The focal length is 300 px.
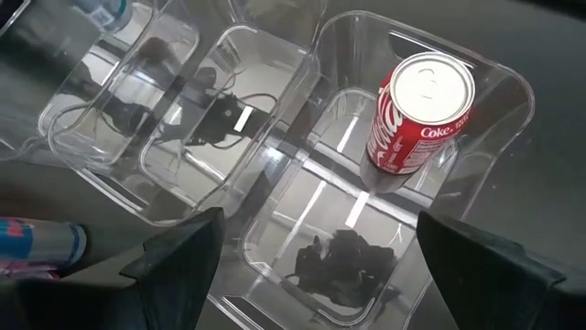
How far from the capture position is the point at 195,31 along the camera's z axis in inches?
15.93

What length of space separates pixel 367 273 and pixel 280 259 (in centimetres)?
8.9

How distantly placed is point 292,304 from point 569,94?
35.6 centimetres

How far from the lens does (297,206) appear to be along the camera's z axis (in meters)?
0.320

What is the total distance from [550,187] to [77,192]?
0.528 metres

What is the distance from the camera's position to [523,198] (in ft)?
0.935

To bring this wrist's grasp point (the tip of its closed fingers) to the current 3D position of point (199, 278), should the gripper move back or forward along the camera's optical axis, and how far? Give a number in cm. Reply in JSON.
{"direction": "back", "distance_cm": 2.5}

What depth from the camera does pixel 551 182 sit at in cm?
28.4

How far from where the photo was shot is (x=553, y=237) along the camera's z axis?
27.2 cm

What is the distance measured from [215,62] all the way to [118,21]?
0.154m

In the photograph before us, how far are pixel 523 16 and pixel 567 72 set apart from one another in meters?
0.080

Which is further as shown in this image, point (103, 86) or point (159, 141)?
point (159, 141)

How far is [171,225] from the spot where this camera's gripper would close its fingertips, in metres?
0.160

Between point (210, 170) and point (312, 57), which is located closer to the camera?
point (312, 57)

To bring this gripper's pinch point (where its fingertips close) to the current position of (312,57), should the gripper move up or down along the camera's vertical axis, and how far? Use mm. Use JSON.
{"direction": "up", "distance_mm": 117}

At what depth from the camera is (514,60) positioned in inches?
12.65

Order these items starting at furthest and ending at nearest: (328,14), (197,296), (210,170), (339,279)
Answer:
(210,170) → (339,279) → (328,14) → (197,296)

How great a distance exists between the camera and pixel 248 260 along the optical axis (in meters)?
0.314

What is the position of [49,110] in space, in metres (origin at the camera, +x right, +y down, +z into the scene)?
(-0.340, -0.078, 0.409)

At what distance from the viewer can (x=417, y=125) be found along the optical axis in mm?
199

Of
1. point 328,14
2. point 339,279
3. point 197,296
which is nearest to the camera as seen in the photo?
point 197,296

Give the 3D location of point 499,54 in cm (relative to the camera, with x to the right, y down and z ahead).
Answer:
(22.9, -12.4, 32.6)

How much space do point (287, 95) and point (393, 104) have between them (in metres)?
0.100

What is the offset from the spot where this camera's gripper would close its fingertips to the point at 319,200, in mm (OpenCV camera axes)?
(17, 18, 209)

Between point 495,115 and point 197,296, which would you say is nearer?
point 197,296

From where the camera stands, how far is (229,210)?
33.1 cm

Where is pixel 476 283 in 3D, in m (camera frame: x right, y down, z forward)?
(0.048, 0.031, 0.077)
